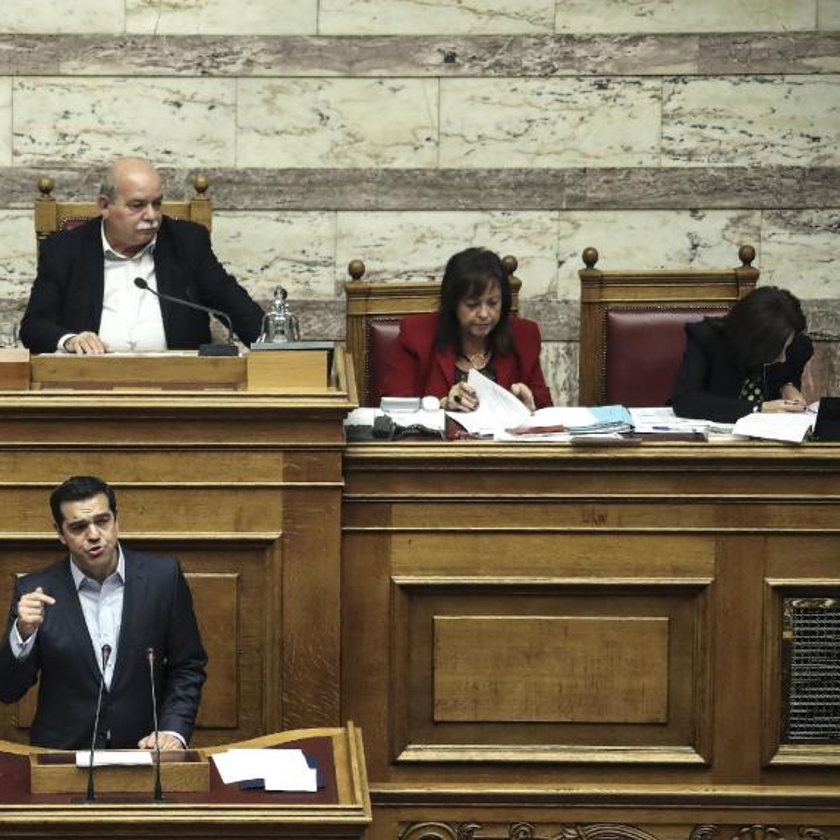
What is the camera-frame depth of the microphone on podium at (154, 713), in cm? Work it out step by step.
Edge pixels: (150, 648), (158, 800)
Physical size parallel to the image plane ≈ 29.7 cm
Size in pixels = sqrt((158 - 150)^2 + (800 - 648)^2) = 152 px
Focal length ≈ 4220 px
Depth = focal length * physical size / size in pixels = 4220 * 29.7 / 152 = 824.6 cm
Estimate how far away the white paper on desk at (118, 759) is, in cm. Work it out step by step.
Edge pixels: (75, 759), (152, 757)
Physical size parallel to the image plane ≈ 15.2 cm
Size in pixels = sqrt((152 - 75)^2 + (759 - 757)^2) = 77 px
Depth = focal length * physical size / size in pixels = 4220 * 15.2 / 77 = 833.0 cm
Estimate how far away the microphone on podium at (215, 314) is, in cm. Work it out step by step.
Edge pixels: (142, 277), (217, 356)
Physical size parallel to the image plane ≈ 26.1 cm
Size in pixels = sqrt((217 - 142)^2 + (356 - 277)^2) = 109 px
Depth = focal length * physical size / size in pixels = 4220 * 26.1 / 109 = 1010.5 cm
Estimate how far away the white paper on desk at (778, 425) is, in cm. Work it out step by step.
Edge pixels: (731, 430), (813, 427)
Physical size parallel to the image plane ≈ 19.3 cm
Size in pixels = sqrt((813 - 731)^2 + (430 - 427)^2) = 82 px
Depth = focal length * physical size / size in pixels = 4220 * 19.3 / 82 = 993.2 cm
